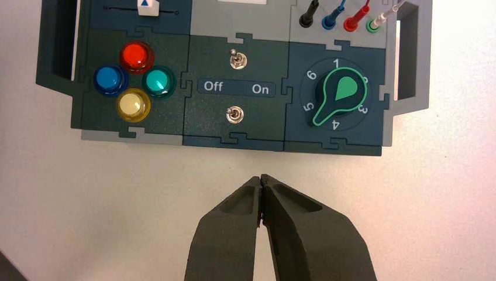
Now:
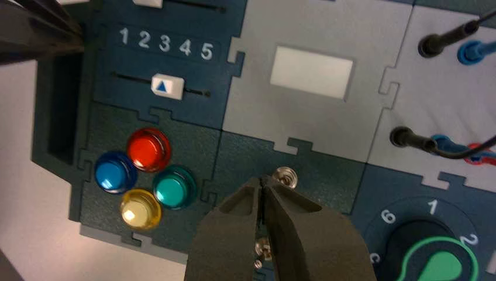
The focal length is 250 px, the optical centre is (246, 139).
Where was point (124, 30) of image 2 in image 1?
out of view
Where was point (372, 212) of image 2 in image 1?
[301, 73]
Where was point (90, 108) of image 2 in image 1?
[87, 34]
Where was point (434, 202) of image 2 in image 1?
[336, 60]
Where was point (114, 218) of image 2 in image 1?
[112, 117]
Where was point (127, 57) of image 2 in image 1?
out of view
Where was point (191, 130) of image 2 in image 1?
[167, 38]
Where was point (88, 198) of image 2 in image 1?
[88, 105]
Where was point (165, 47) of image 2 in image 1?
out of view
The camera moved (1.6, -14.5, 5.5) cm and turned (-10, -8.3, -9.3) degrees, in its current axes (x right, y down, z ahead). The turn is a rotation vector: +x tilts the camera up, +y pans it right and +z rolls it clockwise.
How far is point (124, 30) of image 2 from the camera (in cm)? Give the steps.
In image 1: out of view, so can't triangulate
Depth ~ 17.2 cm
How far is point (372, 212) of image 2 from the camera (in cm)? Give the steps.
In image 1: (301, 73)
Lens distortion: small
With the camera's turn undone = (301, 73) rotated by (10, 8.3, 9.3) degrees = (360, 33)
Parallax in y = 33 - 212 = -179 px
Pixels from centre = 33 - 139 = -106 px
Depth = (focal length * move down - pixels from centre * move ahead) / parallax = (250 * (-14.5) - (-106) * 5.5) / (-179) = (-3625 - (-583)) / (-179) = -3042 / (-179) = 17.0 cm
